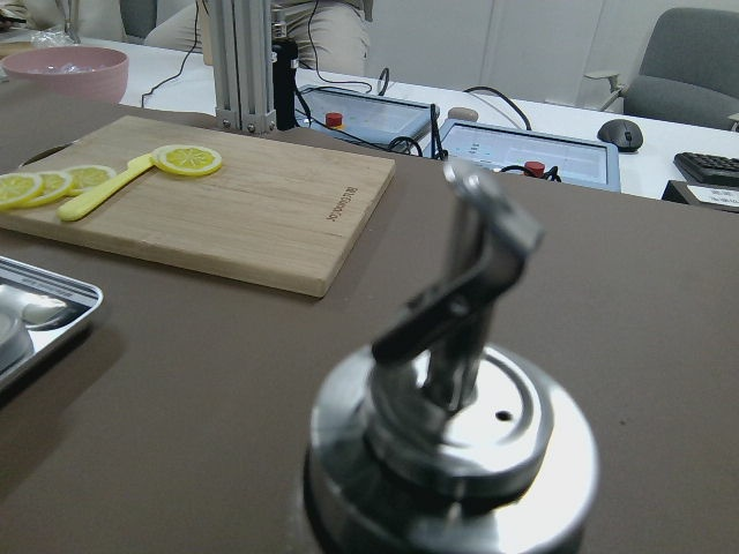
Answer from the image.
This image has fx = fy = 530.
| the spot at pixel 561,110 depth from viewpoint | 116.3 centimetres. |
| closer to camera (the spot at pixel 505,60 vs the spot at pixel 276,300) | The spot at pixel 276,300. |
| depth at the spot at pixel 12,287 | 34.3 centimetres. |
| the spot at pixel 71,443 camera distance | 27.7 centimetres. |
| nearer to lens (the spot at pixel 648,25 / the spot at pixel 296,192) | The spot at pixel 296,192. |
| the spot at pixel 276,300–the spot at pixel 296,192 distance | 14.4 centimetres. |
